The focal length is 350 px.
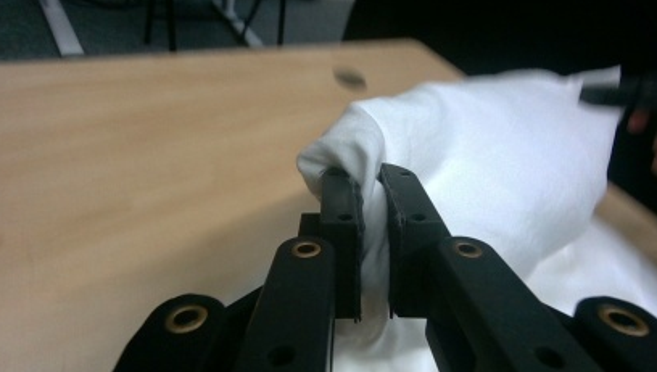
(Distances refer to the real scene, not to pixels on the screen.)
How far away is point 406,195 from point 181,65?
390 mm

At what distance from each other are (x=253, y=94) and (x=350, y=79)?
14.7 centimetres

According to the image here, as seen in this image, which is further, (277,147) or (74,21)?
(74,21)

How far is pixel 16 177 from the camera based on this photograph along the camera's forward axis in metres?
0.248

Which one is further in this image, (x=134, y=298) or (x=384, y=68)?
(x=384, y=68)

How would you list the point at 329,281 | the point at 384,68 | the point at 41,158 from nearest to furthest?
1. the point at 329,281
2. the point at 41,158
3. the point at 384,68

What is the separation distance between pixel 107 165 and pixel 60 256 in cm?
8.4

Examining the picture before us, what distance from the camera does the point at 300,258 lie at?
0.070 meters

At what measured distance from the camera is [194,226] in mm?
259

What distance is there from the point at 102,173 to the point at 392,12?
1.096 m

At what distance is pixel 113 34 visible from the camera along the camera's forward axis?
148.1 centimetres

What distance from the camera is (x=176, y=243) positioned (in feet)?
0.805

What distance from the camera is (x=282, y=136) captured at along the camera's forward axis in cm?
35.8

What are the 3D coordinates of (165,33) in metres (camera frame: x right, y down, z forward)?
(-0.742, -0.695, 1.584)

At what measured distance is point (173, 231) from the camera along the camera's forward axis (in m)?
0.252

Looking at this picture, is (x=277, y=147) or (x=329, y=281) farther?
(x=277, y=147)

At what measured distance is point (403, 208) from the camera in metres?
0.083

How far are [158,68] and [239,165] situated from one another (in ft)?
0.555

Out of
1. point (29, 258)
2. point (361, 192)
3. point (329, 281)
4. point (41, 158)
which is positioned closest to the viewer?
point (329, 281)

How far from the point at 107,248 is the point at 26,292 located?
0.044 m

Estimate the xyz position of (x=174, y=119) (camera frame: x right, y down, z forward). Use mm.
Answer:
(-146, -63, 333)

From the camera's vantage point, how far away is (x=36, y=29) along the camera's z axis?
1364 mm

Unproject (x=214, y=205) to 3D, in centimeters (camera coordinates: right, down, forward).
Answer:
(-8.9, 1.5, 27.7)
